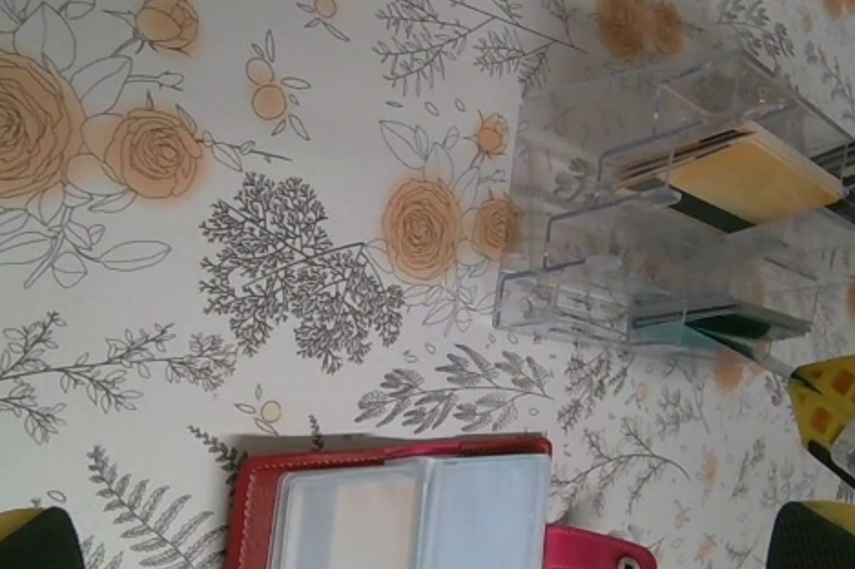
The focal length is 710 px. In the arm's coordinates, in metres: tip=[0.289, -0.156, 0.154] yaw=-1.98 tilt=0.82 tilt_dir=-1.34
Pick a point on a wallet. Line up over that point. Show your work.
Wallet: at (385, 568)
Spot straight below the gripper: (96, 405)
Offset right in the picture ≈ 0.097 m
Offset up in the picture ≈ -0.069 m
Picture right, in the arm's axes = (cos(yaw), sin(yaw)) = (cos(-1.98), sin(-1.98)) = (-0.398, -0.917)
Picture up, in the arm's axes = (-sin(yaw), cos(yaw)) = (0.917, -0.398)
Move = offset right · picture right + offset up · picture up = 0.097 · (-0.398, -0.917) + (-0.069) · (0.917, -0.398) = (-0.102, -0.061) m
New position = tip + move = (0.289, -0.156) + (-0.102, -0.061) = (0.187, -0.217) m
Length of the move = √((-0.102)² + (-0.061)²) = 0.119 m
Lined up already (within 0.02 m)? 0.119 ≥ 0.02, so no
